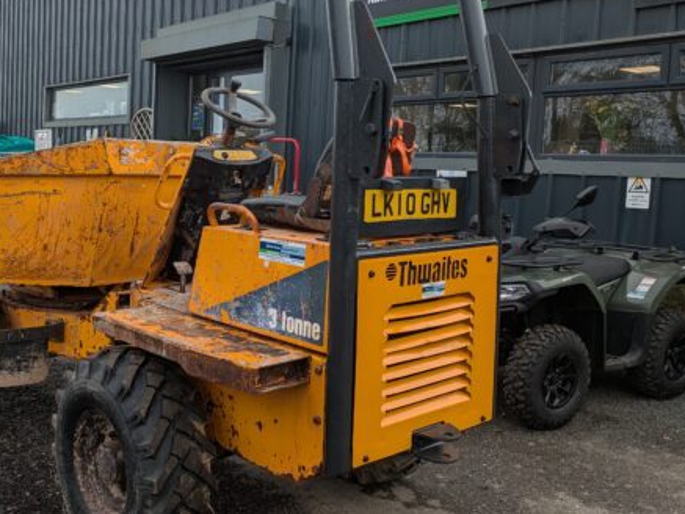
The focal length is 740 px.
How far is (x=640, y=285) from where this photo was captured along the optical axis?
5.57m

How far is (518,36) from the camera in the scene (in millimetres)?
7350

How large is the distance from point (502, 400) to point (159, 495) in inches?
121

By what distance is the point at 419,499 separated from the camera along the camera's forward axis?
12.8 ft

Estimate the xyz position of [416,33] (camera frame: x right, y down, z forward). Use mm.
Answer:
(814, -2488, 8167)

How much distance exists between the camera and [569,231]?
5.89 m

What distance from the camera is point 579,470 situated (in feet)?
14.6

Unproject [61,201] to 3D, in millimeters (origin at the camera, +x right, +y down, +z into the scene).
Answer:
(-1436, -283, 3647)

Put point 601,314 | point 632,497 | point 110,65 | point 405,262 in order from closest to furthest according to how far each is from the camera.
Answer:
point 405,262 < point 632,497 < point 601,314 < point 110,65

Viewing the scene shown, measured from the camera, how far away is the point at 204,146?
3.87 m

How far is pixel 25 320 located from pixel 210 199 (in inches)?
57.8

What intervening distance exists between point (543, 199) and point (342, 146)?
539 centimetres

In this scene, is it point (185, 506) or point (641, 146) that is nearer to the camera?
point (185, 506)

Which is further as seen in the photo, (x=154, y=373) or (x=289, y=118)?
(x=289, y=118)

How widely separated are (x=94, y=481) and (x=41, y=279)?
50.6 inches

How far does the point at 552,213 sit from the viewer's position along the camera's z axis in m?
7.38

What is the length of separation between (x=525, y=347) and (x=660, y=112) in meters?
2.99

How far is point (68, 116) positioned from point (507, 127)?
13043 millimetres

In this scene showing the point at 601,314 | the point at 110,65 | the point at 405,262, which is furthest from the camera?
the point at 110,65

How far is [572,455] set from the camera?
467cm

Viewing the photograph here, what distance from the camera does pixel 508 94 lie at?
3.18m

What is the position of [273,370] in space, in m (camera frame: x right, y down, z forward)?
(-0.23, 0.38, 2.49)

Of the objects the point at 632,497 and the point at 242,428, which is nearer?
the point at 242,428
